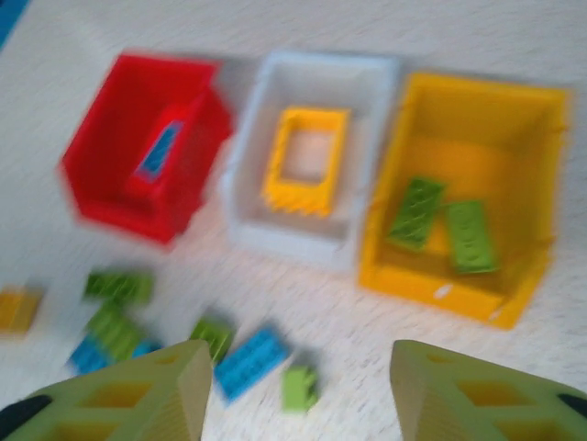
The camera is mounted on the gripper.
To bring the blue brick located at x=158, y=152 and the gripper together by moving only the blue brick located at x=158, y=152, which way should it go in the camera view: left or right?
Options: left | right
right
To get the blue brick located at x=158, y=152 centred in the shot as soon as possible, should the camera turn right or left?
Options: left | right
left
